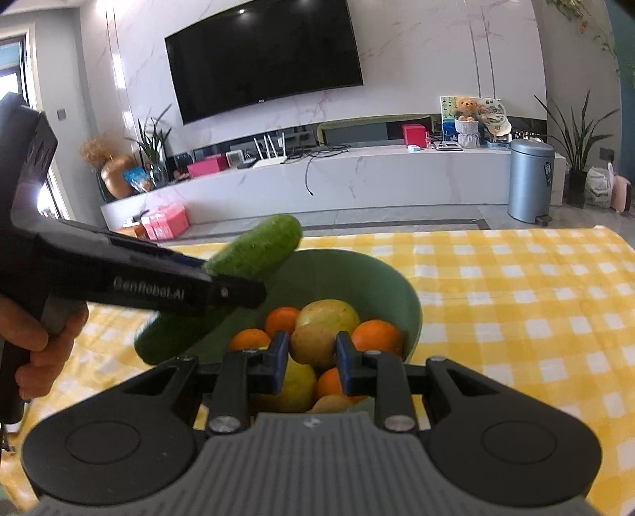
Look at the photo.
Q1. Estimate how far from the lens the point at x=69, y=178 is. Round it.
A1. 188 centimetres

Q2. the depth at the point at x=475, y=358? Round it.
A2. 24 centimetres

Q3. Give me the range from the camera to the point at x=171, y=94. Round it.
A3. 173 centimetres

Q4. How far back from the lens is the point at x=179, y=450? Round it.
A4. 4 centimetres

Q5. Report the depth value at the point at x=217, y=51. Round it.
A5. 147 centimetres

Q6. The point at x=442, y=317 vs the point at x=172, y=304: how much deeper into the scene is the first? Round it.
A6. 19 centimetres

